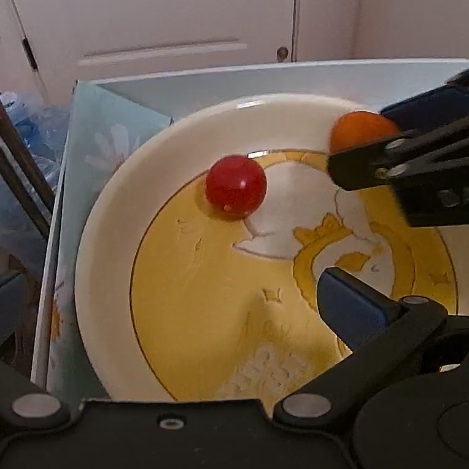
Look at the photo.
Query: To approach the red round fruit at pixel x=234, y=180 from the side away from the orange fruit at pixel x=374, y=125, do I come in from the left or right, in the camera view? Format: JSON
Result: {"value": "left"}
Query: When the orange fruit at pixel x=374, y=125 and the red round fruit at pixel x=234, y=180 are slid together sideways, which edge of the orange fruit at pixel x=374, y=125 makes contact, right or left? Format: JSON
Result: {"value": "left"}
